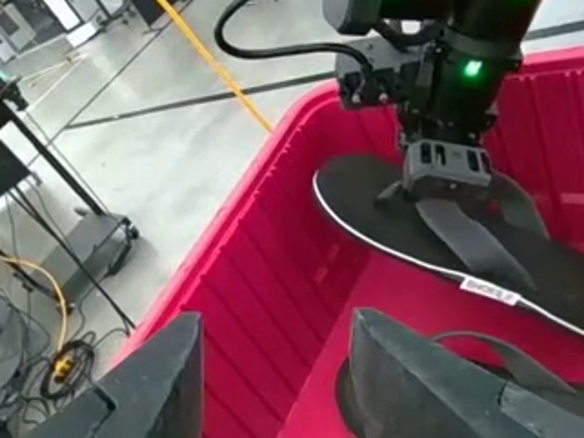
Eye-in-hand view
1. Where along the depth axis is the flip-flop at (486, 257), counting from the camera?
~0.411 meters
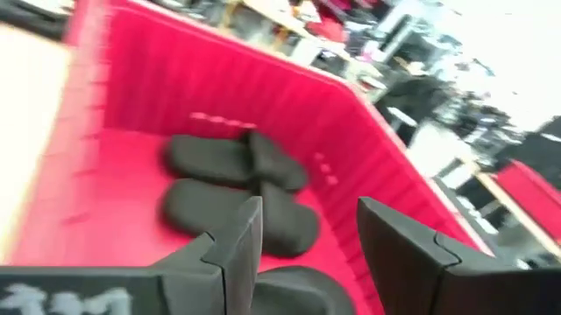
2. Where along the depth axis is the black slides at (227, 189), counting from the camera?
~0.444 meters
